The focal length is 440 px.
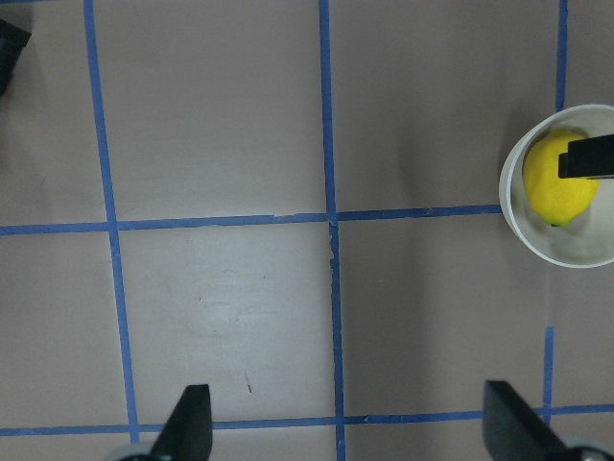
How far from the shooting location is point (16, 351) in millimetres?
507

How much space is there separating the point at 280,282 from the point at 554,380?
33.5 centimetres

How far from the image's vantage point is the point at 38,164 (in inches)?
18.73

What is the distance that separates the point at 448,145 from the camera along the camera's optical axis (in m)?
0.472

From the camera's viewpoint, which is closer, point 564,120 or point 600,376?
point 564,120

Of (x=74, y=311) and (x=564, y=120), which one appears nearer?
(x=564, y=120)

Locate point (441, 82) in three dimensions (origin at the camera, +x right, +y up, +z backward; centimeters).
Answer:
(13.7, 15.6, -46.2)

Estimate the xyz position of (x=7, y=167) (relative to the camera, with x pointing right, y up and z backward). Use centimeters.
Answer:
(-32.5, 7.0, -47.7)

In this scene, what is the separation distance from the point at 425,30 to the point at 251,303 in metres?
0.343

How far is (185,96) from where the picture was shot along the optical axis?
1.525ft

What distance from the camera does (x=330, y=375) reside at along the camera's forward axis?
1.673ft

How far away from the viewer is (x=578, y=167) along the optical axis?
37.2 centimetres

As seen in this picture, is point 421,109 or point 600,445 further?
point 600,445

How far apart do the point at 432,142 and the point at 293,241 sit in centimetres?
18.2

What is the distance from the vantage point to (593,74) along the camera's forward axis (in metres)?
0.461

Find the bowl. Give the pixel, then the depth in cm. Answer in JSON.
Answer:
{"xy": [565, 253], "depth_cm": 44.1}

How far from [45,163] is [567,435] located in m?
0.666

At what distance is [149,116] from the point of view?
0.468m
